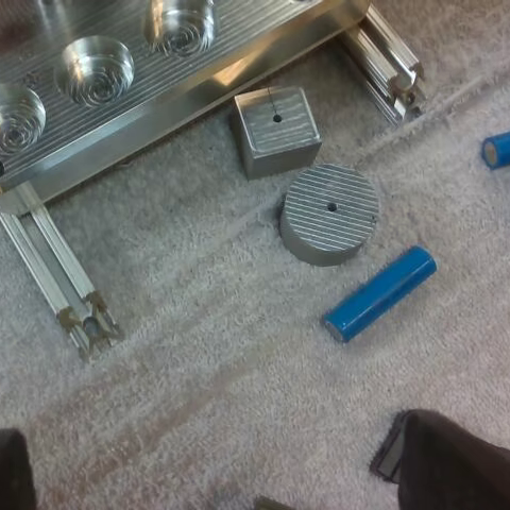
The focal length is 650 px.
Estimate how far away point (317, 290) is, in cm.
35.8
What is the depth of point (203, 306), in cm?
35.7
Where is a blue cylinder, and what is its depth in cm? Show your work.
Position in the image: (393, 284)
Edge pixels: (332, 332), (431, 255)
Apparent span = √((431 - 332)² + (332 - 255)²) = 125 px
Real span ≈ 6.7 cm
Distance = focal length · real span / apparent span = 650 · 6.7 / 125 = 34.8 cm
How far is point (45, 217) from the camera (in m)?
0.35
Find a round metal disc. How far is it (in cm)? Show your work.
Position in the image: (329, 217)
Edge pixels: (318, 264), (340, 167)
Apparent span = √((340 - 318)² + (264 - 167)²) = 99 px
Real span ≈ 5.4 cm
Distance = focal length · real span / apparent span = 650 · 5.4 / 99 = 35.5 cm
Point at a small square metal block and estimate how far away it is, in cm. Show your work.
Position in the image: (275, 130)
Edge pixels: (266, 89), (285, 171)
Apparent span = √((285 - 266)² + (171 - 89)²) = 84 px
Real span ≈ 4.7 cm
Distance = focal length · real span / apparent span = 650 · 4.7 / 84 = 36.4 cm
